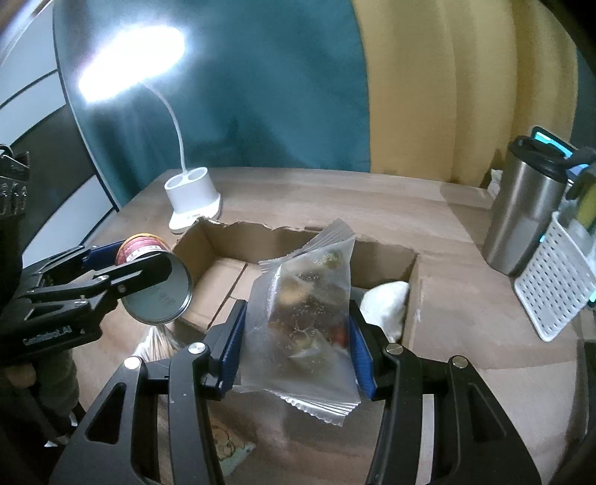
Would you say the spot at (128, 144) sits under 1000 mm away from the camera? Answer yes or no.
yes
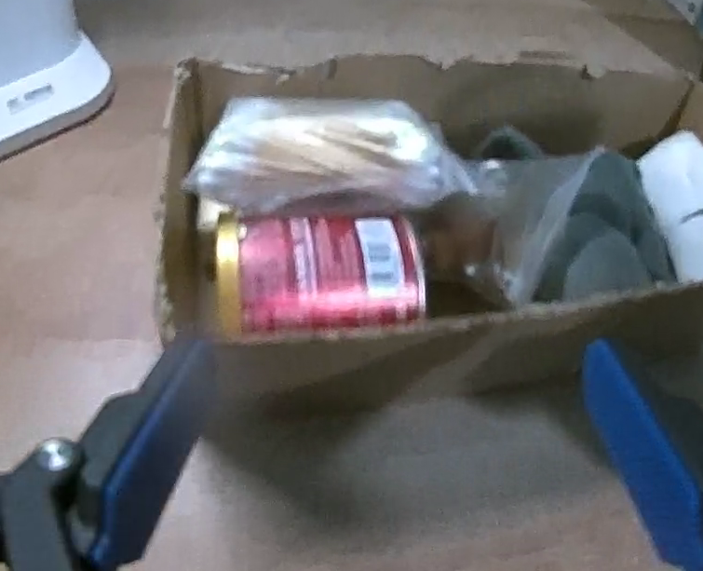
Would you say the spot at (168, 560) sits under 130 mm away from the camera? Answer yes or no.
no
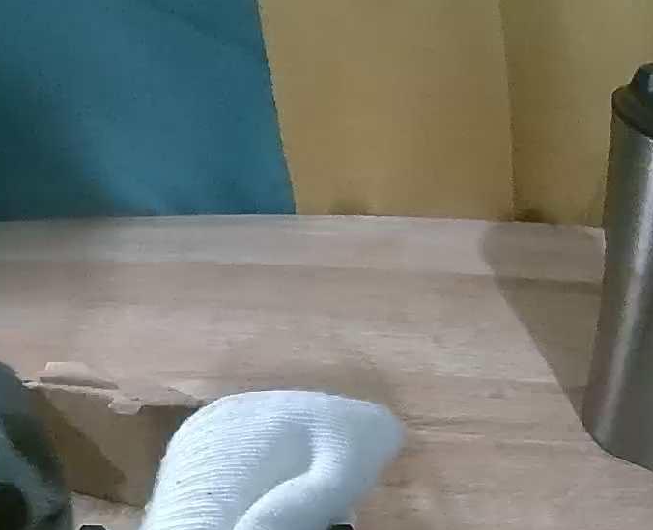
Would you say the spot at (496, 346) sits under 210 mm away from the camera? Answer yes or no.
no
